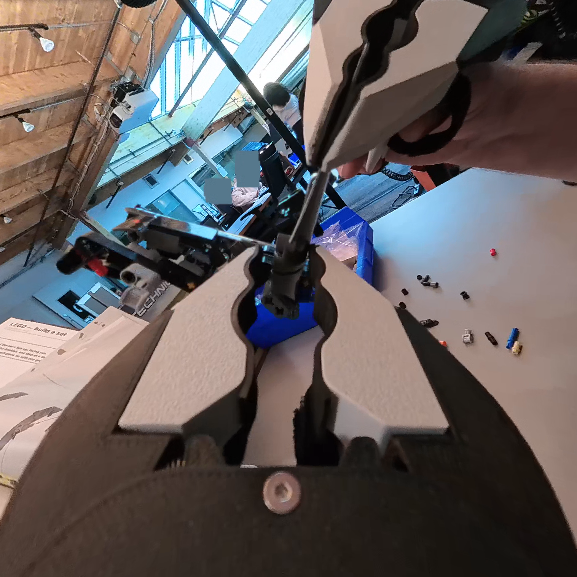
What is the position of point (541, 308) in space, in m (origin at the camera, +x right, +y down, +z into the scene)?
(0.249, 0.019, 0.304)

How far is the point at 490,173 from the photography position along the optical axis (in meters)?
0.538

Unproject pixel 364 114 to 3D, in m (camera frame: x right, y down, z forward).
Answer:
(0.026, -0.059, 0.102)

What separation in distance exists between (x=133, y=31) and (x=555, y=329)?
5.369m

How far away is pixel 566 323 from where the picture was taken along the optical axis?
0.279m

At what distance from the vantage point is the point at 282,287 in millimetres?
134

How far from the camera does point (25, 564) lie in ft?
0.150

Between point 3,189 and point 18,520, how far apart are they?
671.5 cm

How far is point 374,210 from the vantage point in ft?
9.113

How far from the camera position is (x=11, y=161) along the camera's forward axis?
13.304ft

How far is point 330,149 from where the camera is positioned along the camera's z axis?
10.3 cm

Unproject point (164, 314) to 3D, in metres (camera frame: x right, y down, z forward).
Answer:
(-0.037, 0.008, 0.092)

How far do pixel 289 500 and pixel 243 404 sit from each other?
0.024m

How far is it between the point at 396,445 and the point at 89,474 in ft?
0.188

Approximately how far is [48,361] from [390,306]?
0.500m

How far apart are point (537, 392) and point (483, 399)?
0.255 meters

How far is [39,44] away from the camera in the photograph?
3198 millimetres

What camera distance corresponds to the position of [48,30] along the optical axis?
3152 mm
